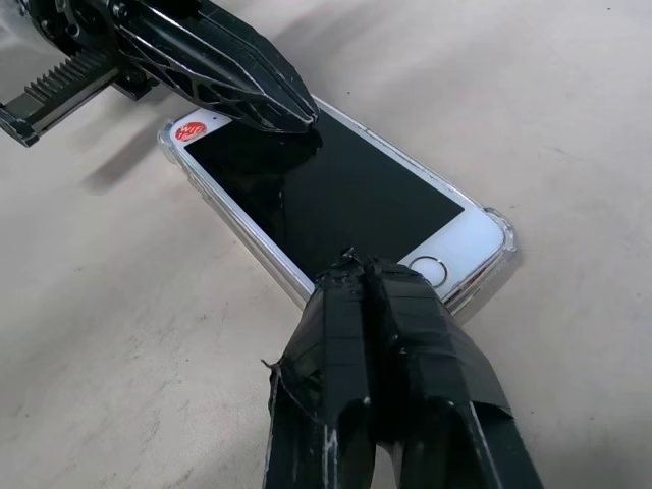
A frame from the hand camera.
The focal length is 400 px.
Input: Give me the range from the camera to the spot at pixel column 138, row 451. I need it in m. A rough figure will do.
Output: 0.10
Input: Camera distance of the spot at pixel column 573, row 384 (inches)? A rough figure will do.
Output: 4
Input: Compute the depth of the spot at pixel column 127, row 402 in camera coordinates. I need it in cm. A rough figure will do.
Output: 11
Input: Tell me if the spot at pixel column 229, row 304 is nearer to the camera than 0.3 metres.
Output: yes
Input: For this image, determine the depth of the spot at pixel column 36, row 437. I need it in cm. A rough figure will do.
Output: 11
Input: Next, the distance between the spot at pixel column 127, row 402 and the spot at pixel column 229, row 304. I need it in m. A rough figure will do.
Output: 0.04
